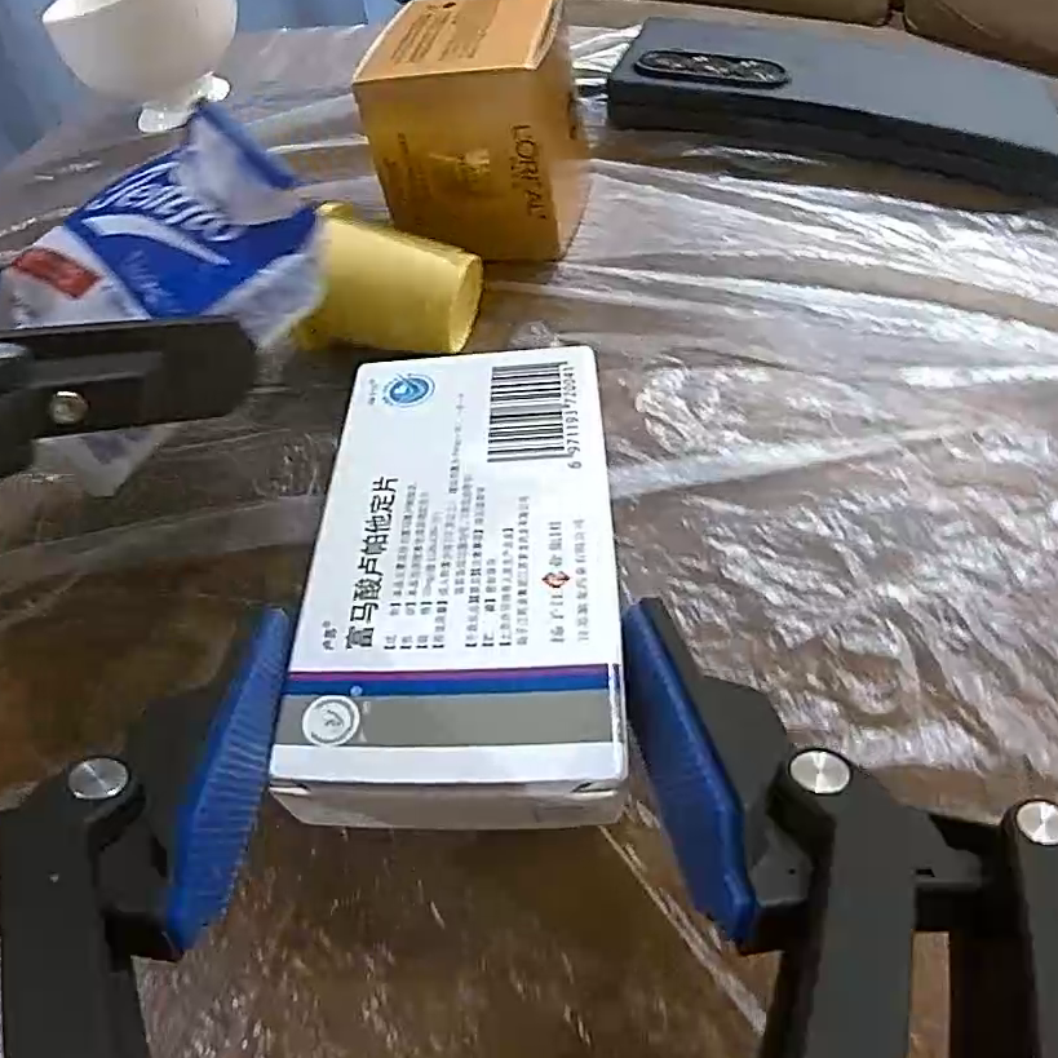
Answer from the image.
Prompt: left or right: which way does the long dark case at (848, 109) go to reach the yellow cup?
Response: left

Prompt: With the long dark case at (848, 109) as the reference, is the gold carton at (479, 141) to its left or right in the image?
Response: left

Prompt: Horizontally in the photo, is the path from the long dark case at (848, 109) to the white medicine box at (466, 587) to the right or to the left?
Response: left

